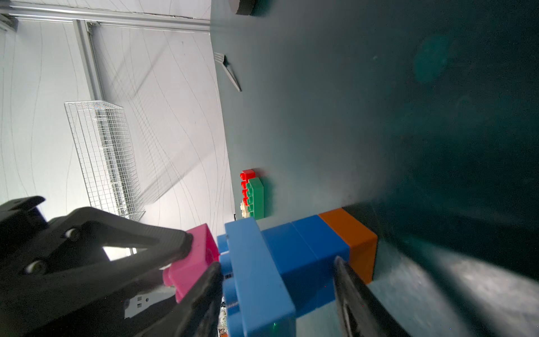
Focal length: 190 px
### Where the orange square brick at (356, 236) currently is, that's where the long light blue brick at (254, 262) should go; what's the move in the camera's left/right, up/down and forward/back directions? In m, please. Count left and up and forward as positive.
(-0.054, 0.004, 0.020)

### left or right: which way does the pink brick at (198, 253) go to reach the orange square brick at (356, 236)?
right

